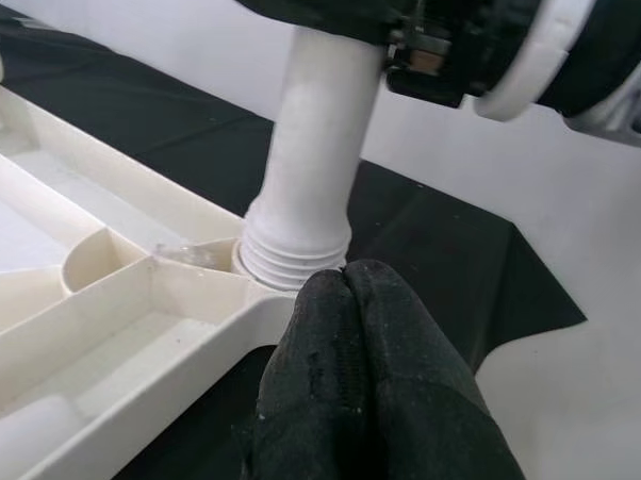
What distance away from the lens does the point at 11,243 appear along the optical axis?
23.4 cm

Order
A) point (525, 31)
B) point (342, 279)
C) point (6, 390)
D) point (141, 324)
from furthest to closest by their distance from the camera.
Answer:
point (141, 324) → point (6, 390) → point (525, 31) → point (342, 279)

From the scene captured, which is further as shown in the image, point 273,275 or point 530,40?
point 273,275

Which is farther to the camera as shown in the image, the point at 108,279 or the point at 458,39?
the point at 108,279

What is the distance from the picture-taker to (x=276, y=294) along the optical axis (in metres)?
0.207

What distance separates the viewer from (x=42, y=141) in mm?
322

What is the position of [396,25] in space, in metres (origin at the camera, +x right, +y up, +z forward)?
(0.024, 0.068, 0.136)

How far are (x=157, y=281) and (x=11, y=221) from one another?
0.356ft

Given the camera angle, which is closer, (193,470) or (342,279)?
(342,279)

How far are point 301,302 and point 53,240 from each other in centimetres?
22.1

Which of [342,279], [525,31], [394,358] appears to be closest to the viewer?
[394,358]

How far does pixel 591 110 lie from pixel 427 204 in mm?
258

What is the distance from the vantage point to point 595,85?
0.442 ft

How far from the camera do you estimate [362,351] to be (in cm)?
6.9

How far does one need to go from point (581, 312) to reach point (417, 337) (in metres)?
0.410

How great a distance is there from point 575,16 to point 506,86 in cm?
2.5

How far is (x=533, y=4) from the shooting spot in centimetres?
12.1

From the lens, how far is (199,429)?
18.7cm

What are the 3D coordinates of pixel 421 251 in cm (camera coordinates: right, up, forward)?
(7.8, -0.9, 33.9)

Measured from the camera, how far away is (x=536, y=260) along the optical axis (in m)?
0.401

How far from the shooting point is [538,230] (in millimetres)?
391

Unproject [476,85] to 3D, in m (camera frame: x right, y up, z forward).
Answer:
(0.051, 0.051, 0.143)

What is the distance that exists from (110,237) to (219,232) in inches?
2.29
